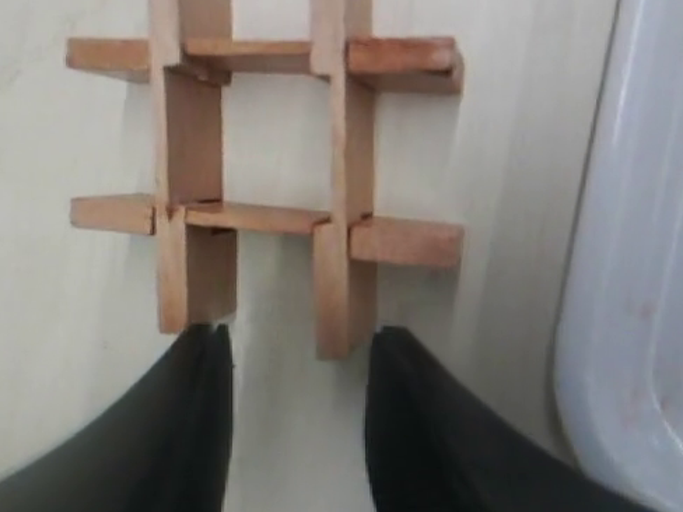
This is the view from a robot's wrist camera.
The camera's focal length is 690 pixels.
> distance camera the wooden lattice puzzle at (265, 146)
5.9 inches.
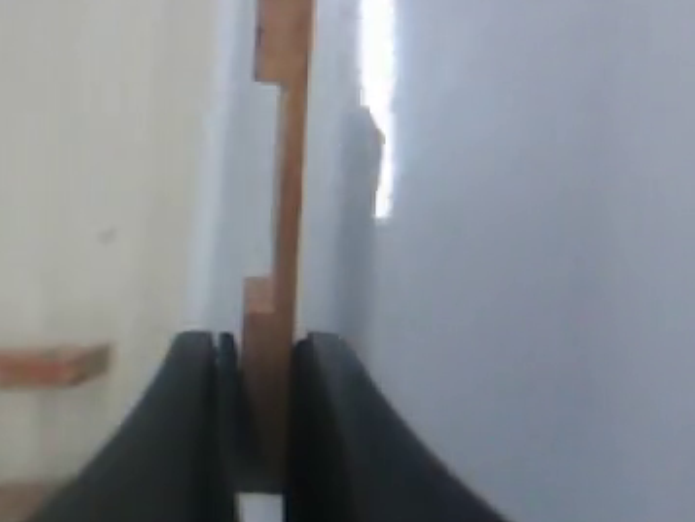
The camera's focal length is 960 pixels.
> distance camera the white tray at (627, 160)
8.6 inches.
